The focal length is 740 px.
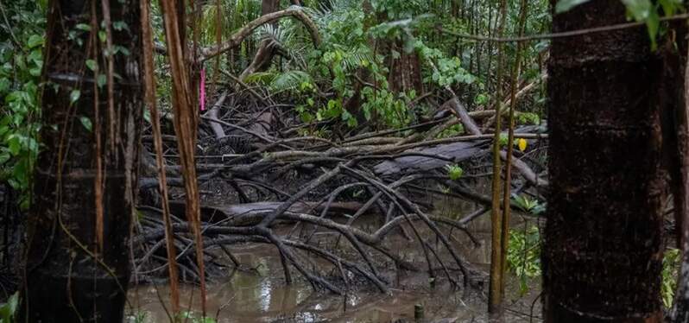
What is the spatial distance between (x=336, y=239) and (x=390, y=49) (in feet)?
8.48

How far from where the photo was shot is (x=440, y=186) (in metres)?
6.99

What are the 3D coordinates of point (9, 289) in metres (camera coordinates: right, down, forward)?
(-1.82, 0.70, 4.01)

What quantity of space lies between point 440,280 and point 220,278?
140cm

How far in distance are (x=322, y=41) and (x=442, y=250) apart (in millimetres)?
2260

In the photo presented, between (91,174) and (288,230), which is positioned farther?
(288,230)

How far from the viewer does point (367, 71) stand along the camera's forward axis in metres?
7.44

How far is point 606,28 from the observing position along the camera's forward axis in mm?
1099

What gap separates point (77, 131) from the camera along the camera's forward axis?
1.89 metres

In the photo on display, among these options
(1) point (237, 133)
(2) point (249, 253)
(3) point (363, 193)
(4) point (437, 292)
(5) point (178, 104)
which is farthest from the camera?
(1) point (237, 133)

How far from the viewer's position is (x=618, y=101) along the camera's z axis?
58.0 inches

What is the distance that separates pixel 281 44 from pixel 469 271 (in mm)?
4728

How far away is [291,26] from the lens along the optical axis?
29.7ft

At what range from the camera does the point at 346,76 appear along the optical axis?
276 inches

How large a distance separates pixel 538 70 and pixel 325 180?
2.40 meters

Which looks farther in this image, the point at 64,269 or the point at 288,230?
the point at 288,230

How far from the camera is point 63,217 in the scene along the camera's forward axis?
1.91m

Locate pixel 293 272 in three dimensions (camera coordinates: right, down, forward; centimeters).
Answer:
(-33, 72, 482)

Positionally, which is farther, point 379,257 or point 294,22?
point 294,22

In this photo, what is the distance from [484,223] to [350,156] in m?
1.34

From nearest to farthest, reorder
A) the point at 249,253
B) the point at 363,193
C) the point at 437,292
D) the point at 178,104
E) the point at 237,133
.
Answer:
1. the point at 178,104
2. the point at 437,292
3. the point at 249,253
4. the point at 363,193
5. the point at 237,133

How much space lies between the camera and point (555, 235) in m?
1.59

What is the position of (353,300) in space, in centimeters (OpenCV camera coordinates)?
(5, 80, 428)
